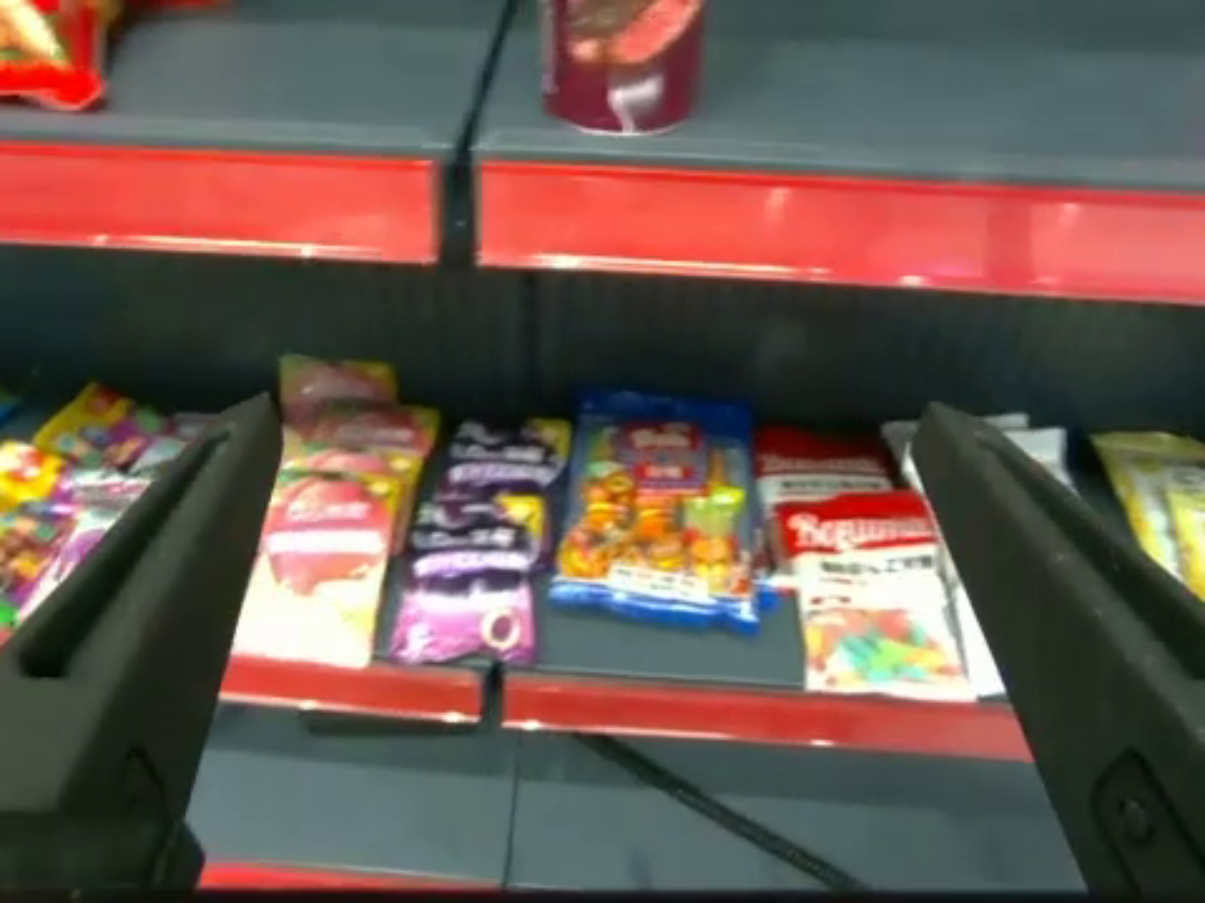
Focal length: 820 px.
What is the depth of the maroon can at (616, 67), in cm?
32.6
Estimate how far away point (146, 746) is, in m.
0.082
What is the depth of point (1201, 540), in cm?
67.6
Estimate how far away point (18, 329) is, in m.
0.789
